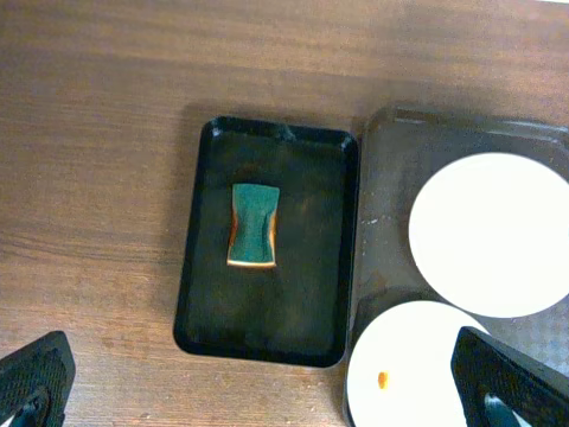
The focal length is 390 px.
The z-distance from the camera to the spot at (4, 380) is 3 in.
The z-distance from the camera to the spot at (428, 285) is 19 in.
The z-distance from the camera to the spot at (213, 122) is 18 in.
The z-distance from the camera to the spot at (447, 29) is 22 in.
